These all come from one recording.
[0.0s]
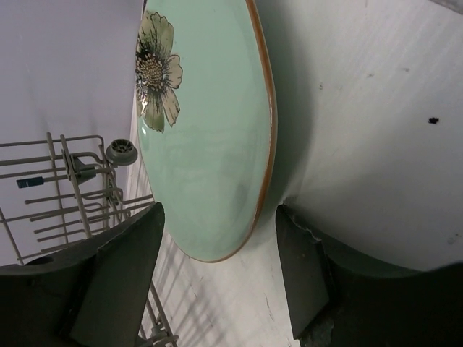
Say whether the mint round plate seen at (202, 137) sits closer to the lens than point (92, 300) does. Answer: No
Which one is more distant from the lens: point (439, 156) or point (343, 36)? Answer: point (343, 36)
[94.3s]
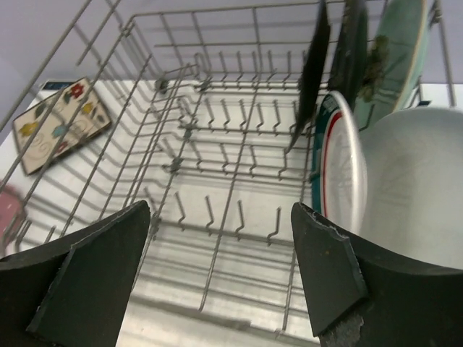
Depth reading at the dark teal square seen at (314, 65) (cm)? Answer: 31.0
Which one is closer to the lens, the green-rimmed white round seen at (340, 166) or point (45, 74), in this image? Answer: green-rimmed white round seen at (340, 166)
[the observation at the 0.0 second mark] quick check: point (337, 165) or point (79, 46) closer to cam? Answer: point (337, 165)
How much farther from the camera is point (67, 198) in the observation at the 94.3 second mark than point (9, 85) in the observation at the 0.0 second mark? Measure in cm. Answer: 26.3
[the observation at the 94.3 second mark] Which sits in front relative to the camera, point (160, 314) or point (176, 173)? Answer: point (160, 314)
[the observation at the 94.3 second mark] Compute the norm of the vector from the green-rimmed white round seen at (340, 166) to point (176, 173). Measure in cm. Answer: 28.7
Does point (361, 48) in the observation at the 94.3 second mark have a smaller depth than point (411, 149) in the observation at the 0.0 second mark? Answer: No
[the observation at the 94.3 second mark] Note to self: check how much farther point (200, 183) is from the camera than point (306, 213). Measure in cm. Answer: 37.2
